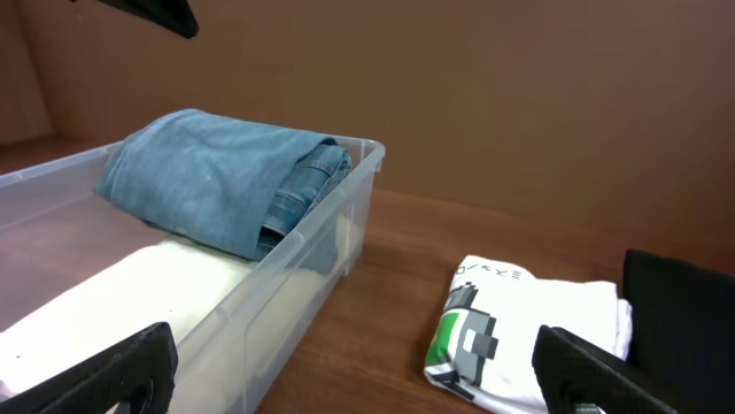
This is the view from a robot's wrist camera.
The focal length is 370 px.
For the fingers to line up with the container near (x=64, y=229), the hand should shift 0.295 metres to the left.
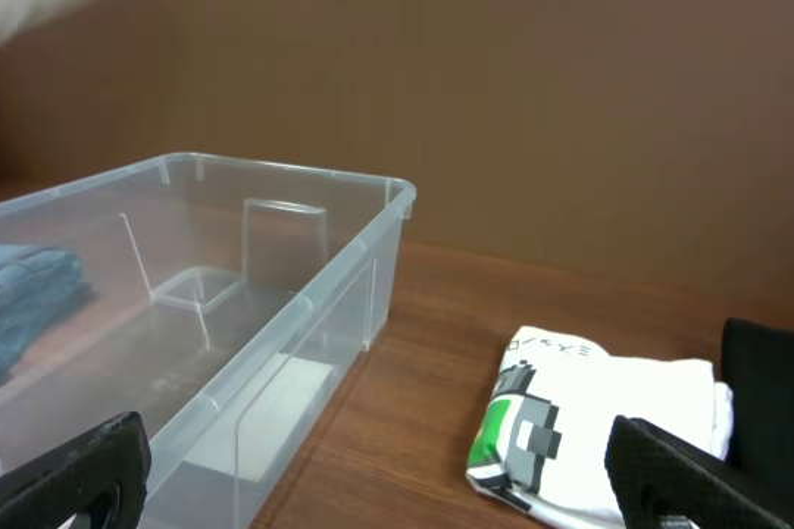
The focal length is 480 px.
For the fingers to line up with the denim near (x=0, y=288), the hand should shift 0.295 metres to the left.
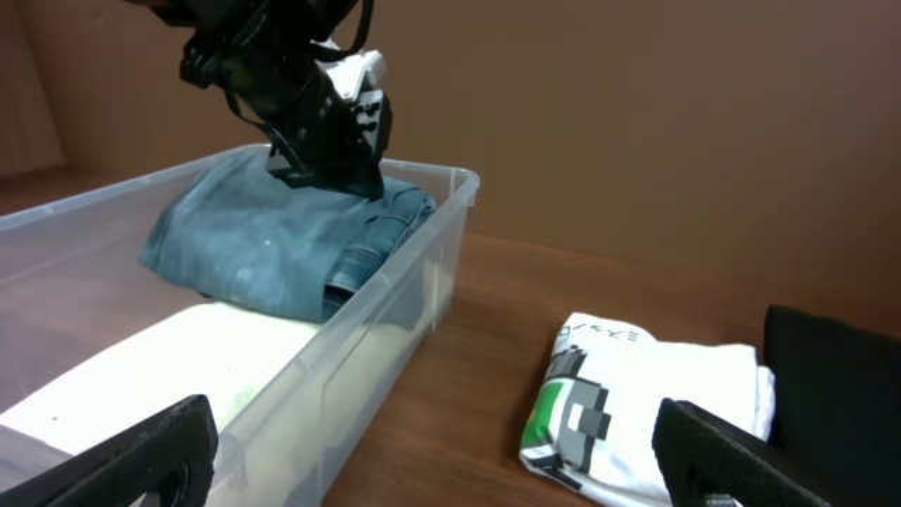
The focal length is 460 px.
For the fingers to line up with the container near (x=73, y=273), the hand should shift 0.287 metres to the left.
